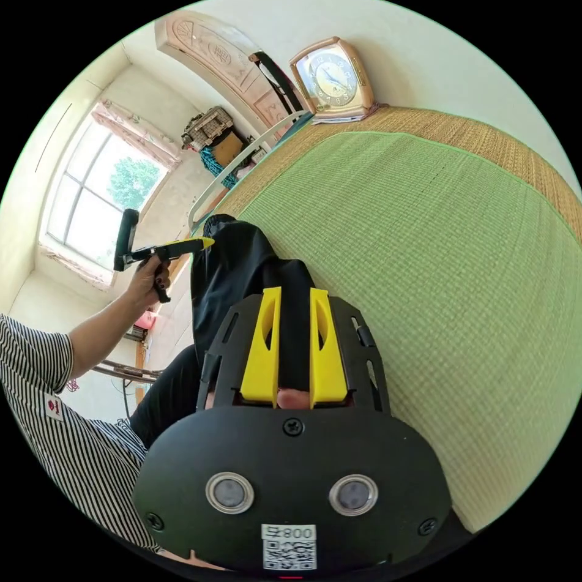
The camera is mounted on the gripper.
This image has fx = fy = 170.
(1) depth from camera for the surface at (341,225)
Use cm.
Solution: 26.8cm
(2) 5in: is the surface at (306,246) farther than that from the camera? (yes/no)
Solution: yes
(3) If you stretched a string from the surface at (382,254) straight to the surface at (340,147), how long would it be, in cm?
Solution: 37.9cm
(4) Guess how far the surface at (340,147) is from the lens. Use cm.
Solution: 36.8cm
